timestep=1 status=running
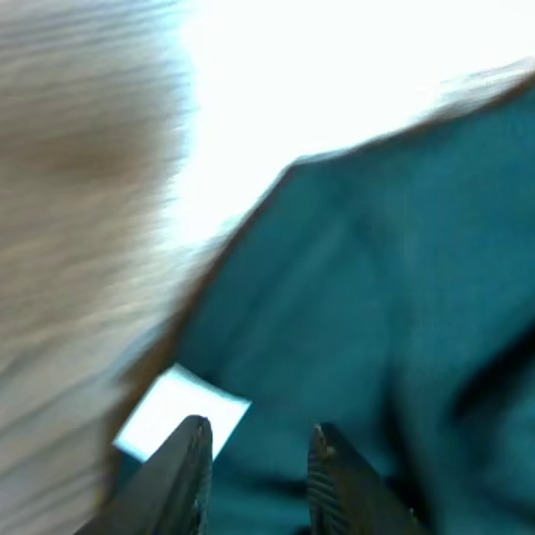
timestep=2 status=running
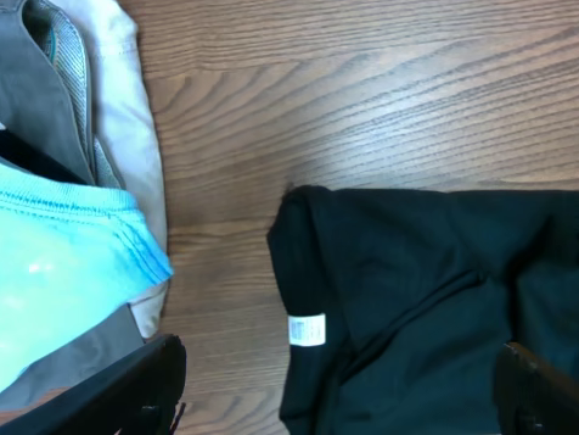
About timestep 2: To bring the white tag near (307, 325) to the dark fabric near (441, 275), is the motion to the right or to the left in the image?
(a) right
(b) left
a
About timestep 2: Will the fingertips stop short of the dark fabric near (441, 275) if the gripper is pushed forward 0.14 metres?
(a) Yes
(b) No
a
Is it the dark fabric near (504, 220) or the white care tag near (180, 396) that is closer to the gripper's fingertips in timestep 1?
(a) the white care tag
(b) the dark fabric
a
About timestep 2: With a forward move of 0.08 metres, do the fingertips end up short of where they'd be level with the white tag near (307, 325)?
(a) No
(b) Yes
b
